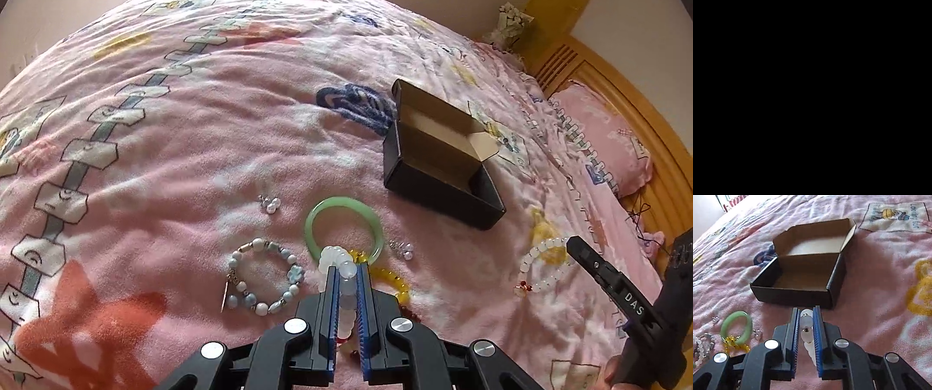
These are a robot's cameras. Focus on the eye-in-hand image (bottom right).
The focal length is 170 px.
[INFO] the spot at pixel (865,213) depth: 0.41 meters
[INFO] nearer to lens (the spot at pixel (705,225) / the spot at pixel (889,325)): the spot at pixel (889,325)
[INFO] distance camera to the spot at pixel (750,298): 0.33 meters
[INFO] the spot at pixel (757,261) vs the spot at pixel (905,266) closest: the spot at pixel (905,266)
